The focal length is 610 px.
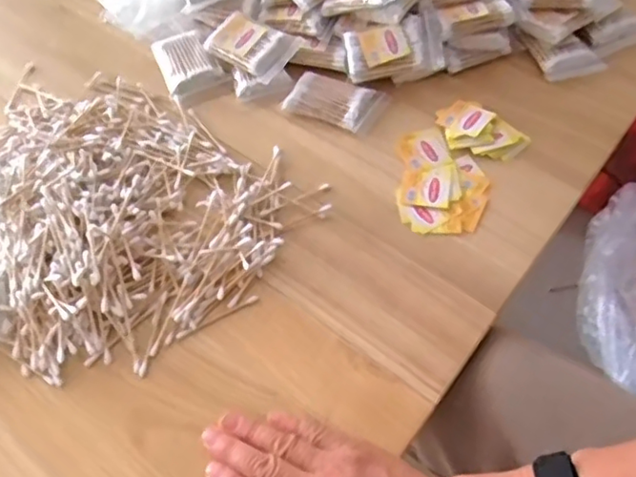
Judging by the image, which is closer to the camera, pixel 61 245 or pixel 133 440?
pixel 133 440

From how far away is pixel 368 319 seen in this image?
49.3 cm

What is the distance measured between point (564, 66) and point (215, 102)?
1.172 feet

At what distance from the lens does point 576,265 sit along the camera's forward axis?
3.643ft

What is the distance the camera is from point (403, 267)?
520 millimetres

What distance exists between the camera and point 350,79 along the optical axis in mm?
619

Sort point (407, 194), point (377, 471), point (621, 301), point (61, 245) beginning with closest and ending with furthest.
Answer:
point (377, 471)
point (61, 245)
point (407, 194)
point (621, 301)

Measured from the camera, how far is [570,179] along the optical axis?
0.569 metres

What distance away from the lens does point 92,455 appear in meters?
0.440

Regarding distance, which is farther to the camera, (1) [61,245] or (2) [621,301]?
(2) [621,301]

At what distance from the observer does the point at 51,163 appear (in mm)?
547

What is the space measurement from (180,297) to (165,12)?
362 mm

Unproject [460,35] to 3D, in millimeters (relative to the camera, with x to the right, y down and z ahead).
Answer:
(142, -203, 619)

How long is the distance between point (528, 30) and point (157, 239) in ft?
1.420

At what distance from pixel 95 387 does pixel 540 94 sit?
1.615 feet

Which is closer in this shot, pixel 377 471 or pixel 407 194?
pixel 377 471

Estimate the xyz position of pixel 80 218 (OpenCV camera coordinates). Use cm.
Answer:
(-19.7, -1.6, 50.6)

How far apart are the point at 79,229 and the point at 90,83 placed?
207mm

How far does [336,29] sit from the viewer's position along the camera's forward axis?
648 mm

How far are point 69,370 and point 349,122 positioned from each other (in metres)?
0.332

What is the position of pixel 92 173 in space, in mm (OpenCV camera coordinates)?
(-198, -58, 538)

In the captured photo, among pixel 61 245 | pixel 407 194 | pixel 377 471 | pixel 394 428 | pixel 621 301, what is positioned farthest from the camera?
pixel 621 301

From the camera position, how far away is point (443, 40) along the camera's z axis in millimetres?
619
